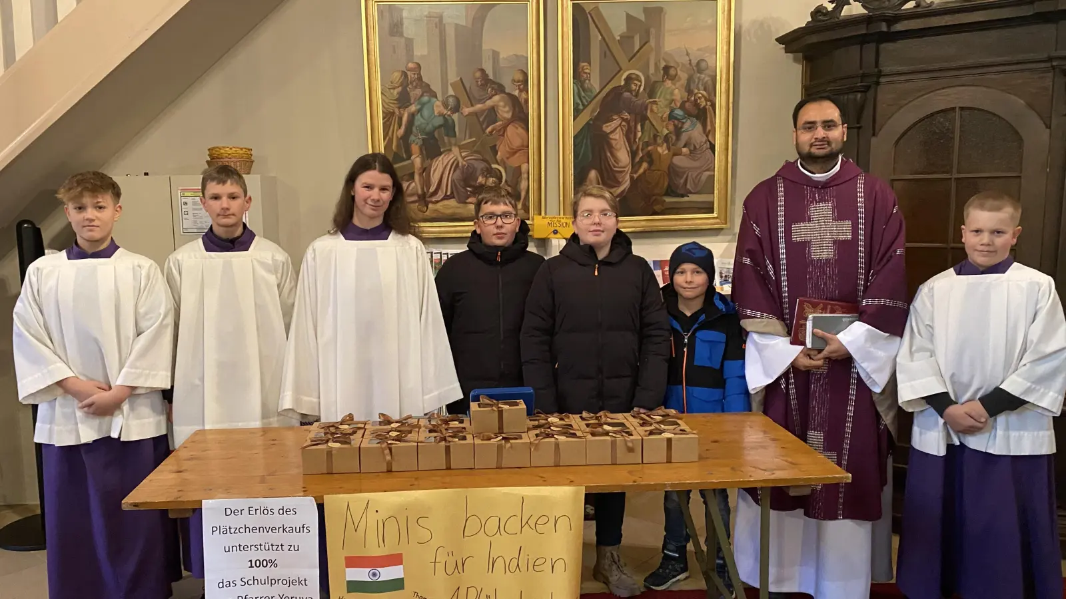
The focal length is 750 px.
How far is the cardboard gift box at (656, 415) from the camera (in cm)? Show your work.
Opposite edges: (631, 415), (680, 414)
Real span ≈ 17.2 cm
Span in pixels = √((680 - 631)² + (415 - 414)²) = 49 px
Depth = focal length · real span / span in pixels = 750 · 17.2 / 49 = 263.3 cm
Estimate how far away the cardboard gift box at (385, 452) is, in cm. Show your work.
Opposite edges: (359, 452), (416, 452)
Real span ≈ 17.7 cm
Span in pixels = 416 - 359 = 57 px
Depth = focal length · real span / span in pixels = 750 · 17.7 / 57 = 232.9 cm
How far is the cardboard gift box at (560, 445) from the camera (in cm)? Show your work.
Opposite edges: (530, 447), (585, 447)
Real span ≈ 17.1 cm
Span in pixels = 585 - 530 = 55 px
Depth = focal length · real span / span in pixels = 750 · 17.1 / 55 = 233.2 cm
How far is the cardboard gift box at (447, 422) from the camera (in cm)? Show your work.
Opposite edges: (419, 420), (469, 421)
Real span ≈ 17.2 cm
Span in pixels = √((469 - 419)² + (421 - 420)²) = 50 px
Depth = focal length · real span / span in pixels = 750 · 17.2 / 50 = 258.0 cm
